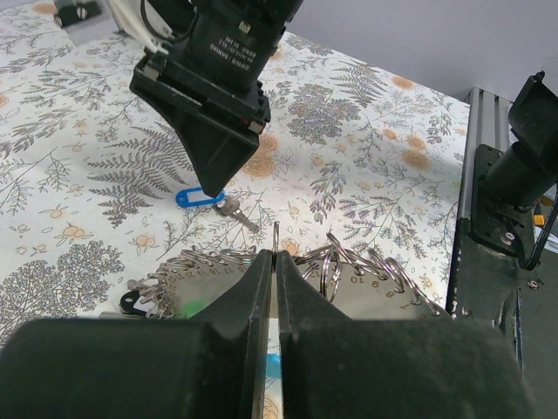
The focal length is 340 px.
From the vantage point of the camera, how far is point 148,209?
31.7 centimetres

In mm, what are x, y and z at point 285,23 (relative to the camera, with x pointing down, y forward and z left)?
(-127, 224, -3)

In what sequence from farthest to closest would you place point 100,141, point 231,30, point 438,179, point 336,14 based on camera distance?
point 336,14
point 438,179
point 100,141
point 231,30

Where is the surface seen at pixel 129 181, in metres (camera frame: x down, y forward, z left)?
(-0.032, 0.335, 0.150)

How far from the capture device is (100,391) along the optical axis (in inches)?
1.16

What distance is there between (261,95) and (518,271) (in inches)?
12.41

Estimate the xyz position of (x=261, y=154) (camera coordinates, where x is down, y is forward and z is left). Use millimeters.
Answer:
(-70, 399, 23)

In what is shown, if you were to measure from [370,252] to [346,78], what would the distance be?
373mm

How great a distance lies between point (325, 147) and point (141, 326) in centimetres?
41.6

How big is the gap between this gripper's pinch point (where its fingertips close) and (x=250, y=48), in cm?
15.0

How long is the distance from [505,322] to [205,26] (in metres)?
0.349

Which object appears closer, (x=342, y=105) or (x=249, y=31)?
(x=249, y=31)

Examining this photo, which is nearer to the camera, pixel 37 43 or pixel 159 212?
pixel 159 212

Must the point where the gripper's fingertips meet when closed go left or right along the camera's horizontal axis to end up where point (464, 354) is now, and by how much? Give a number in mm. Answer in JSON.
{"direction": "right", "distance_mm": 21}

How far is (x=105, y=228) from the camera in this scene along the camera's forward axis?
0.295 meters

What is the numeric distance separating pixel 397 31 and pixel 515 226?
43.0 centimetres

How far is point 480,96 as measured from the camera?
0.620 meters

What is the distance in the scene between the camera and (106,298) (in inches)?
10.11

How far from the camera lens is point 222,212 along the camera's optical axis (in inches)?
13.05

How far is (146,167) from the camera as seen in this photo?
351 mm

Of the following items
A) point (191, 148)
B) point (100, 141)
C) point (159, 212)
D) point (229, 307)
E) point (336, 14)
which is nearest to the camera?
point (229, 307)

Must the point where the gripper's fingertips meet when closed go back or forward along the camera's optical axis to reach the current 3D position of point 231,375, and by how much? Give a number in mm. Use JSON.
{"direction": "back", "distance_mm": 98}

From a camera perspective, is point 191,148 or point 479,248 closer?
point 191,148

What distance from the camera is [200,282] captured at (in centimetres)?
17.4

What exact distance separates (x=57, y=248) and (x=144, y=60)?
0.166m

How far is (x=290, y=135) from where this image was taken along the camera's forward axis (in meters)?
0.433

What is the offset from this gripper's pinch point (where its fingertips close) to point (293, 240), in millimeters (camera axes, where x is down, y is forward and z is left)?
(7, 178, -16)
